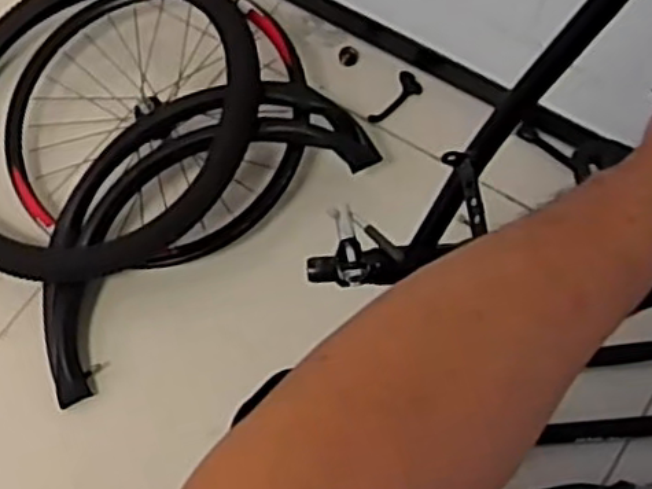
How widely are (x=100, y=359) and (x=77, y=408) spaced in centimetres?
7.5

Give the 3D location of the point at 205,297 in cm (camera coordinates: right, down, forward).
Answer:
(-17.6, 7.7, 122.7)

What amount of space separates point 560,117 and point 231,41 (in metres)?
0.494

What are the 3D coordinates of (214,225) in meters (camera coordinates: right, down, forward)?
(-0.160, -0.027, 1.216)

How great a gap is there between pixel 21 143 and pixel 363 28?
568 millimetres

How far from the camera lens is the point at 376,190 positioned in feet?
4.478

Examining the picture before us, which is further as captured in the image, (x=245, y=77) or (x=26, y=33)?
(x=26, y=33)

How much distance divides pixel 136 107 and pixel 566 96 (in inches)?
25.03

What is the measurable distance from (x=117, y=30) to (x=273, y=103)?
311 mm

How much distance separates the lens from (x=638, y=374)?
118.1 cm

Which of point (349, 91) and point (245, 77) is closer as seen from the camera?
point (245, 77)

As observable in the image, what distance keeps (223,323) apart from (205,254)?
0.369 ft

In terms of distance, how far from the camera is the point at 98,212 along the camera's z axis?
1210 mm

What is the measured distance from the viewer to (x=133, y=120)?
4.077ft

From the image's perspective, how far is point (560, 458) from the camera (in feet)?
3.800

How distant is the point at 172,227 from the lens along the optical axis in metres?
1.155

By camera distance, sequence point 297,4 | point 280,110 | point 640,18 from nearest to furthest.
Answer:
point 640,18 < point 280,110 < point 297,4

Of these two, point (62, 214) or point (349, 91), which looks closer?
point (62, 214)

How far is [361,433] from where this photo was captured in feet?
0.915

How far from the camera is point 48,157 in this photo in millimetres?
1317

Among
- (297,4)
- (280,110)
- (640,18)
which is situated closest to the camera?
(640,18)

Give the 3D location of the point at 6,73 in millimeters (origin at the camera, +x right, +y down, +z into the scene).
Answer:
(-502, -269, 1318)

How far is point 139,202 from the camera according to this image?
4.063 feet
